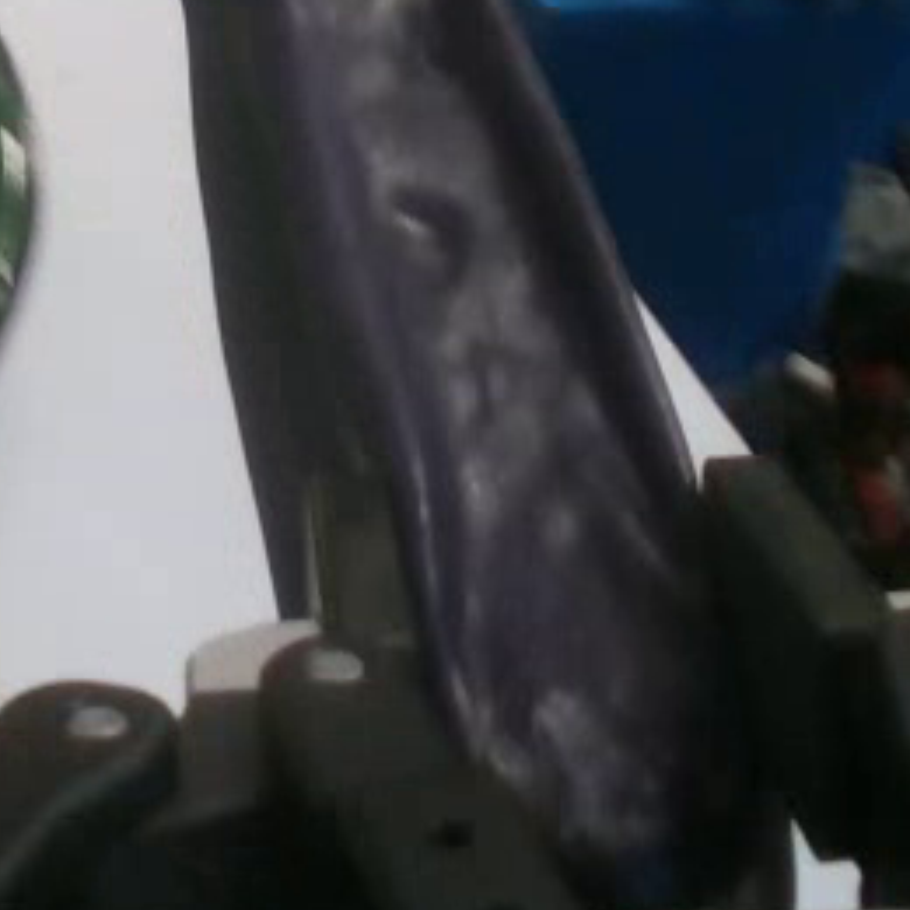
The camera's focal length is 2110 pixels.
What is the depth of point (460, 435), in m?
0.18
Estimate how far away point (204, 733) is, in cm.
14.5
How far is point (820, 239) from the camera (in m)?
1.13
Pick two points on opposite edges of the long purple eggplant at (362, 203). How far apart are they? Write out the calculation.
Real size ≈ 3.6 cm
Edge pixels: (211, 238), (575, 154)
Size in pixels = √((575 − 211)² + (238 − 154)²) = 374 px
